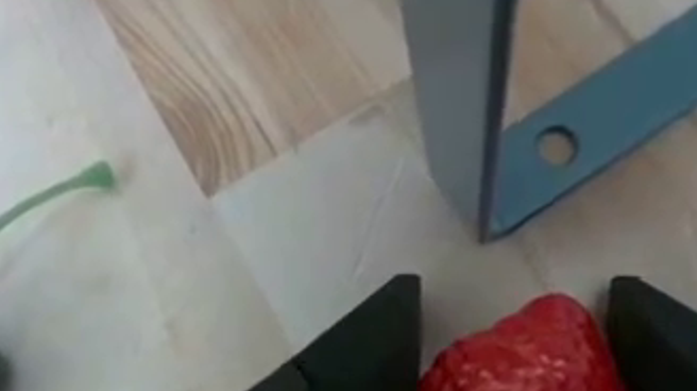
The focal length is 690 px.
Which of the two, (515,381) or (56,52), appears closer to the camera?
(515,381)

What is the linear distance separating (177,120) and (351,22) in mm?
34

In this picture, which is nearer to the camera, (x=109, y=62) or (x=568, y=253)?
(x=568, y=253)

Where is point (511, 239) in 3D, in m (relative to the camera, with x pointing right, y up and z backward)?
(0.026, -0.007, -0.108)

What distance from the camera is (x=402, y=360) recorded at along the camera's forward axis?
0.084 m

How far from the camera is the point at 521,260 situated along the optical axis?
0.107m

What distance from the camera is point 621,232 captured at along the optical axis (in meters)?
0.106

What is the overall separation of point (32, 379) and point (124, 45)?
5.8 cm

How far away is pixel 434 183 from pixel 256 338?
0.038 meters

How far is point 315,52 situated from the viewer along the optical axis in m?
0.122

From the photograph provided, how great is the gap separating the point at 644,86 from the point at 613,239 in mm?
27

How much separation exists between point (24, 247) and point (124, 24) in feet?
0.138

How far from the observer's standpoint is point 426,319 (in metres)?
0.108

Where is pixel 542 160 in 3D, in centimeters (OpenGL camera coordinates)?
(3.2, 0.6, -11.0)

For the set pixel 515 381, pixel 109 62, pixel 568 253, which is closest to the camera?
pixel 515 381

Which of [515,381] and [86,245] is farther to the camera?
[86,245]

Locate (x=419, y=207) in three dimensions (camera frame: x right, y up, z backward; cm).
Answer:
(1.2, -0.2, -11.2)

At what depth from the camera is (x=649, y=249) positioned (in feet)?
0.342

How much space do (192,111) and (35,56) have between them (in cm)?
3.1

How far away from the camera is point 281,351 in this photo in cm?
11.1

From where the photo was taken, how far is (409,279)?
10.3cm

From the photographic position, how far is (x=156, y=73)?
4.96 inches

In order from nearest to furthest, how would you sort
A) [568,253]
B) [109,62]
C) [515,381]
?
1. [515,381]
2. [568,253]
3. [109,62]
